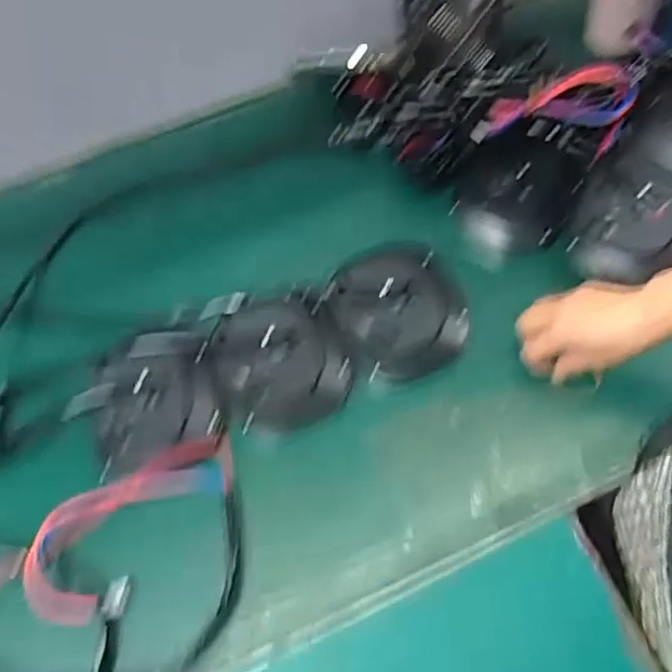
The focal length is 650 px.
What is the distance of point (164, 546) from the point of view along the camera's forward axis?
56.9cm

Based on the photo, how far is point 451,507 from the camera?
558mm

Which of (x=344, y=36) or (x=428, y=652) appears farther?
(x=344, y=36)

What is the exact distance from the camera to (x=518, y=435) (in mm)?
568

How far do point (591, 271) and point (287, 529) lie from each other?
36.0 cm

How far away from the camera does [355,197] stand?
2.220 ft

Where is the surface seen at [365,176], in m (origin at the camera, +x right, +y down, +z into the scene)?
(0.032, -0.169, 0.677)

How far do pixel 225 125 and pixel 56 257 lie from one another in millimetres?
252

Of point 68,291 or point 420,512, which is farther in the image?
point 68,291

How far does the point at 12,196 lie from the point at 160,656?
0.519m

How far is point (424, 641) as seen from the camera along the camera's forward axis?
0.533m

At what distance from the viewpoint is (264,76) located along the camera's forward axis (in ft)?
2.477

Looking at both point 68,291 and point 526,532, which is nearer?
point 526,532

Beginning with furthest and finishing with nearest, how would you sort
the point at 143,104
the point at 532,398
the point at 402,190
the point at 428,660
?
the point at 143,104 → the point at 402,190 → the point at 532,398 → the point at 428,660

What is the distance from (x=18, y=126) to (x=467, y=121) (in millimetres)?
595

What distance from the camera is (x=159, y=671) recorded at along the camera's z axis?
53.0 centimetres

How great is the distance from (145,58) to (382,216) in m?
0.330

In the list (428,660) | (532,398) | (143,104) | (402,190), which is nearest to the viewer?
(428,660)

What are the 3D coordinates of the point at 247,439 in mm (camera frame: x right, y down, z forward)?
(-77, 91, 589)

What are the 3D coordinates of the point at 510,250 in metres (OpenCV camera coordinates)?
(0.178, -0.088, 0.641)

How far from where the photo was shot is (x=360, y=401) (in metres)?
0.594

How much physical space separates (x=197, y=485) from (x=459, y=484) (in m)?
0.229

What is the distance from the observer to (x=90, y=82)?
784 mm
